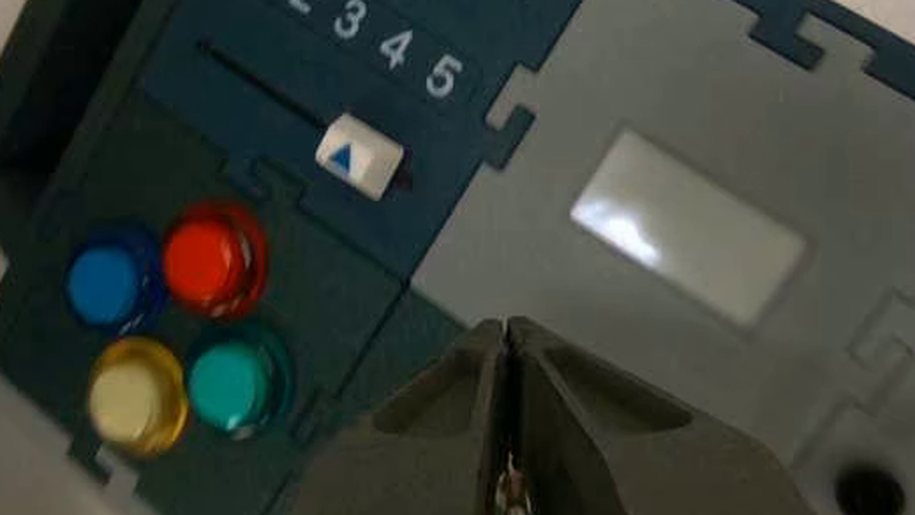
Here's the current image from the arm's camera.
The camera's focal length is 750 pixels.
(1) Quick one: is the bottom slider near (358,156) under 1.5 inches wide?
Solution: yes
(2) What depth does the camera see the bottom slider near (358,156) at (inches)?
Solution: 7.0 inches
